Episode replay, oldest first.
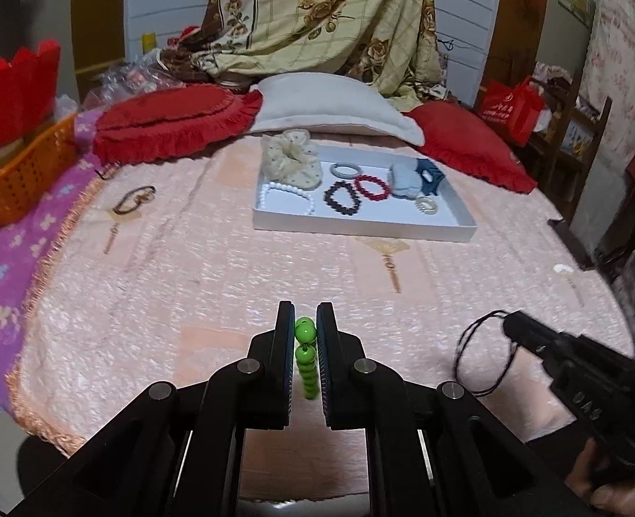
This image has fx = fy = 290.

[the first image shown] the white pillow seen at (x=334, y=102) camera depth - 55.2 cm
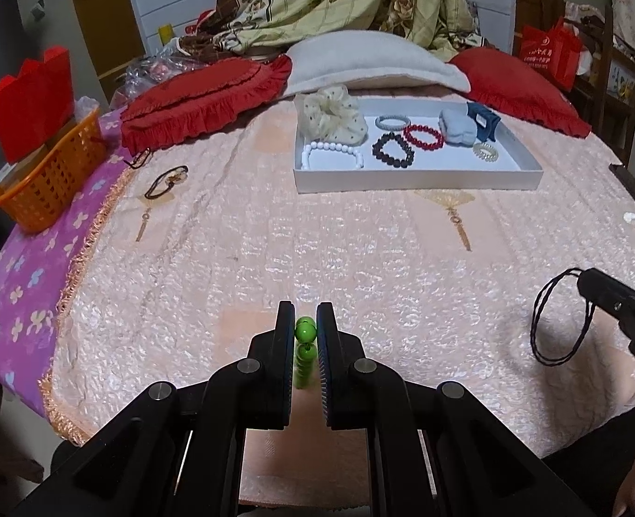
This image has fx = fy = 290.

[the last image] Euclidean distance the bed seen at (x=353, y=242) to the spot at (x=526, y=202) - 24.2 cm
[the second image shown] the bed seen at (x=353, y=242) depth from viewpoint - 27.6 cm
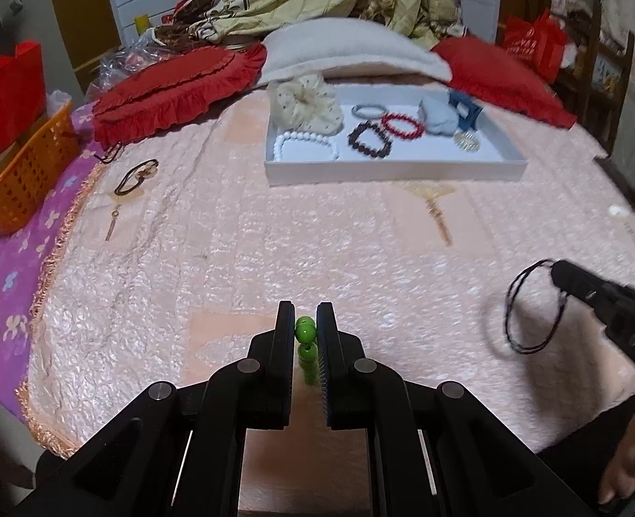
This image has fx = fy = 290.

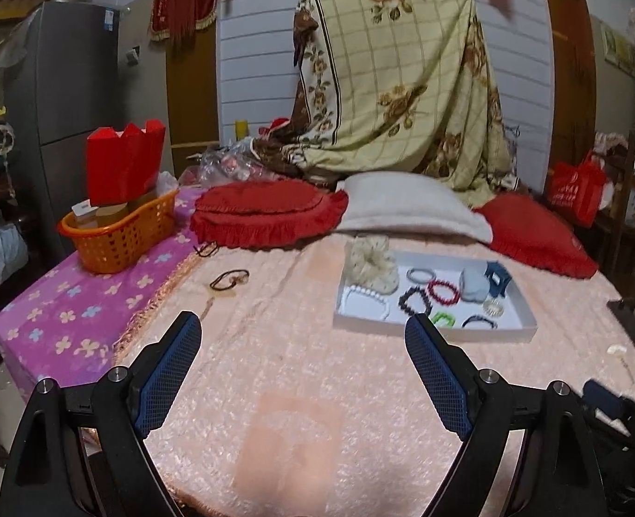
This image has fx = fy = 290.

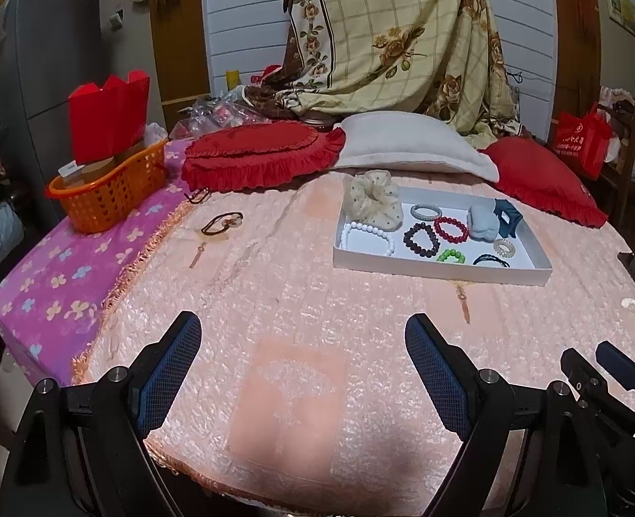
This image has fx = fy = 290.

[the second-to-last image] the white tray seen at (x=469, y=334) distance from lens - 37.2 cm
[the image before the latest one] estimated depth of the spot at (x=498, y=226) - 64.4 cm
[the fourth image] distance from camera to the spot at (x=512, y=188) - 103.9 cm
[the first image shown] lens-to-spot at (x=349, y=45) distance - 80.2 cm
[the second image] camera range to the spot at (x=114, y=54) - 84.9 cm
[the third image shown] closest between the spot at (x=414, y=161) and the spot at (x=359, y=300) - the spot at (x=359, y=300)
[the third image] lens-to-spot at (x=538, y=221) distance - 26.7 cm
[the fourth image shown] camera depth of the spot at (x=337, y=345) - 38.3 cm
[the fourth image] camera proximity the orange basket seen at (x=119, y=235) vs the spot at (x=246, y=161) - the orange basket seen at (x=119, y=235)
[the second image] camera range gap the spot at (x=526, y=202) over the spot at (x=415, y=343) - 8.4 cm
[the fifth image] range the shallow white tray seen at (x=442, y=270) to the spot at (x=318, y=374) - 21.0 cm
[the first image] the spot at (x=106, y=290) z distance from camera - 26.7 cm
